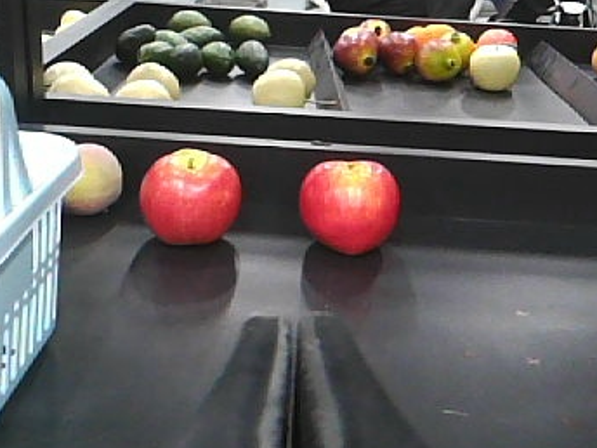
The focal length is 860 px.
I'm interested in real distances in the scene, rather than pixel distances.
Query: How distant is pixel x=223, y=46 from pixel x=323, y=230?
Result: ~0.70 metres
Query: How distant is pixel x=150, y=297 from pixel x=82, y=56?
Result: ~0.73 metres
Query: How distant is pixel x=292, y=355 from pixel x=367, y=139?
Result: ~0.93 metres
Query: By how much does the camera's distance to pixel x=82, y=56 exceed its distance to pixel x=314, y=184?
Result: ~0.53 metres
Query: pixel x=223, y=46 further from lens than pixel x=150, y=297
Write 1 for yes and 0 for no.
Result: 1
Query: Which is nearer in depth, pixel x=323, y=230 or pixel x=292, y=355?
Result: pixel x=292, y=355
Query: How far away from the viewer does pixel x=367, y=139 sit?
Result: ~1.03 metres
